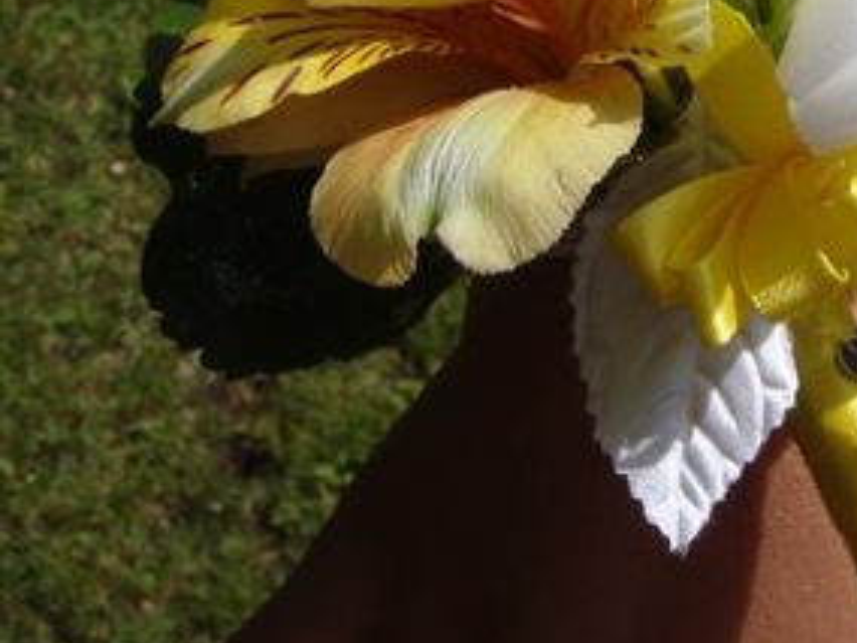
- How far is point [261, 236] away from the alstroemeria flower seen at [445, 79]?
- About 5.1 centimeters, straight-line.
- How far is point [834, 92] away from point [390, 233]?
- About 5.3 centimeters, straight-line.
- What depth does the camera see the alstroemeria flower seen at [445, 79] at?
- Maybe 42.4 centimeters.
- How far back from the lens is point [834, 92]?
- It's 42.2 centimeters away.
